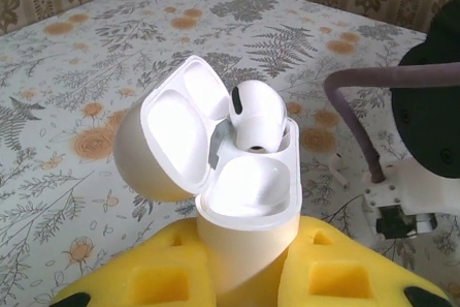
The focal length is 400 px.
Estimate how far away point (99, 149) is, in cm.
38.4
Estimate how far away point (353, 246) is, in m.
0.075
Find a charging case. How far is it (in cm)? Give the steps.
Position in the image: (176, 153)
Edges: (159, 84), (285, 250)
Span in the image = √((285 − 159)² + (250 − 84)²) = 208 px
True span ≈ 4.2 cm
Depth = focal length × true span / span in the image = 400 × 4.2 / 208 = 8.1 cm
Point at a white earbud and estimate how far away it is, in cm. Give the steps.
Position in the image: (257, 109)
Edges: (230, 116), (285, 116)
Span in the image = 285 − 230 = 55 px
True span ≈ 1.4 cm
Depth = focal length × true span / span in the image = 400 × 1.4 / 55 = 10.2 cm
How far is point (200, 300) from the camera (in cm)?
6.1
